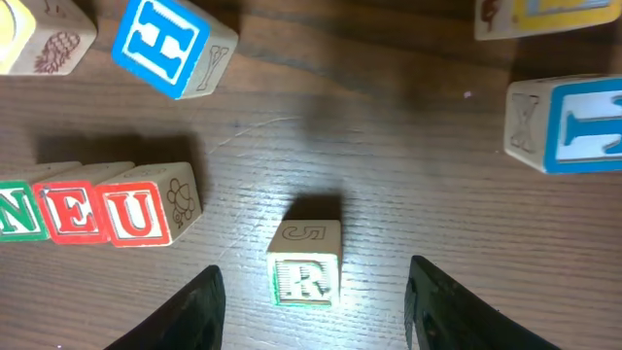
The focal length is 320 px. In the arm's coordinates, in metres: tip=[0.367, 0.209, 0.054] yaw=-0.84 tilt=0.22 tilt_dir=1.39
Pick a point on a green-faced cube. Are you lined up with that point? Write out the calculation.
Green-faced cube: pixel (305, 244)
Where the gripper would land: (326, 213)
Error right in the picture: about -0.007 m
Error up in the picture: about -0.006 m
Picture right, in the arm's axes = (cos(yaw), sin(yaw)) = (cos(-0.84), sin(-0.84)) = (0.667, -0.745)
Picture up, in the arm's axes = (-sin(yaw), cos(yaw)) = (0.745, 0.667)
Move = error right * picture right + error up * picture up = -0.007 * (0.667, -0.745) + (-0.006) * (0.745, 0.667) = (-0.009, 0.001) m
Goal = tip + move = (0.367, 0.209) + (-0.009, 0.001) = (0.358, 0.210) m
Length of the move = sqrt((-0.009)^2 + 0.001^2) = 0.009 m
Lined up (within 0.02 m)? 0.009 < 0.02, so yes
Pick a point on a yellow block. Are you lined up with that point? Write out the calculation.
Yellow block: pixel (540, 15)
Where the gripper would land: (326, 213)
Error right in the picture: about 0.066 m
Error up in the picture: about 0.082 m
Picture right, in the arm's axes = (cos(yaw), sin(yaw)) = (cos(-0.84), sin(-0.84)) = (0.667, -0.745)
Picture up, in the arm's axes = (-sin(yaw), cos(yaw)) = (0.745, 0.667)
Move = error right * picture right + error up * picture up = 0.066 * (0.667, -0.745) + 0.082 * (0.745, 0.667) = (0.105, 0.006) m
Goal = tip + move = (0.367, 0.209) + (0.105, 0.006) = (0.472, 0.215) m
Length of the move = sqrt(0.105^2 + 0.006^2) = 0.105 m
Lined up (within 0.02 m)? 0.105 >= 0.02, so no
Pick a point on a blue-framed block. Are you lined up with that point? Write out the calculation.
Blue-framed block: pixel (182, 28)
Where the gripper would land: (326, 213)
Error right in the picture: about -0.048 m
Error up in the picture: about 0.080 m
Picture right, in the arm's axes = (cos(yaw), sin(yaw)) = (cos(-0.84), sin(-0.84)) = (0.667, -0.745)
Picture up, in the arm's axes = (-sin(yaw), cos(yaw)) = (0.745, 0.667)
Move = error right * picture right + error up * picture up = -0.048 * (0.667, -0.745) + 0.080 * (0.745, 0.667) = (0.028, 0.089) m
Goal = tip + move = (0.367, 0.209) + (0.028, 0.089) = (0.395, 0.298) m
Length of the move = sqrt(0.028^2 + 0.089^2) = 0.093 m
Lined up (within 0.02 m)? 0.093 >= 0.02, so no
